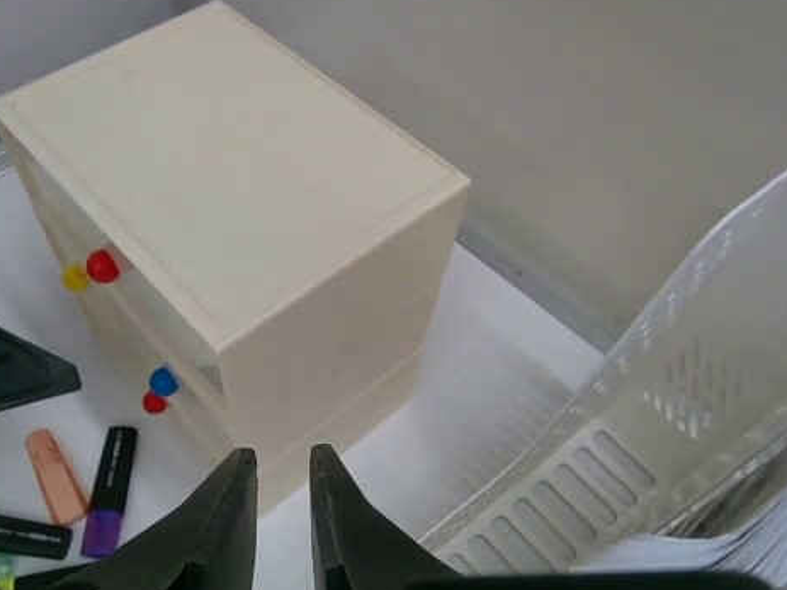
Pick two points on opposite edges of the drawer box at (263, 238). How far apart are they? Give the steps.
Physical size ≈ 31.9 cm
Endpoints: (110, 48), (398, 405)
Size in the image = √((398 - 110)² + (405 - 48)²) = 459 px
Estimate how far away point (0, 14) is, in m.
0.71
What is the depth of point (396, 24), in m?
0.59
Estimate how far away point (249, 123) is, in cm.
37.9
